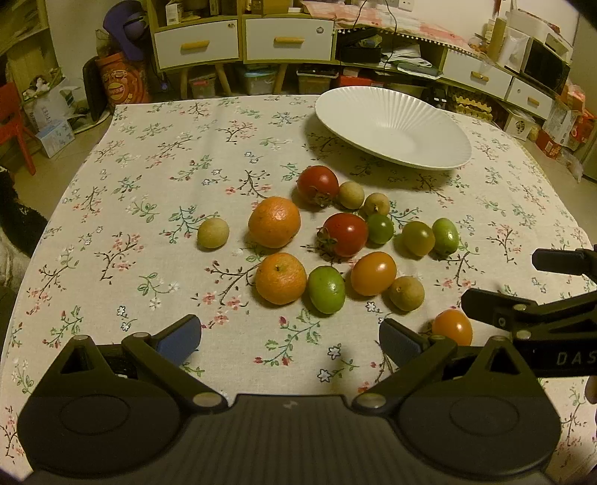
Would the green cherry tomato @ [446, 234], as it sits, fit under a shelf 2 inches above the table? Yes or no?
Yes
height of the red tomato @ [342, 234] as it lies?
1.0 inches
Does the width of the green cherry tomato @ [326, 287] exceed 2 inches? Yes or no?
No
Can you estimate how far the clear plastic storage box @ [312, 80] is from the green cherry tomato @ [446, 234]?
45.9 inches
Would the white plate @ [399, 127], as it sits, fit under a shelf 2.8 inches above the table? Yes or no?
Yes
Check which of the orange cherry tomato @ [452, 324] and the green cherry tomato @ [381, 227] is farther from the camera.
The green cherry tomato
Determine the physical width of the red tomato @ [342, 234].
1.5 inches
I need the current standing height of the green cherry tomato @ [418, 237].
0.9 inches
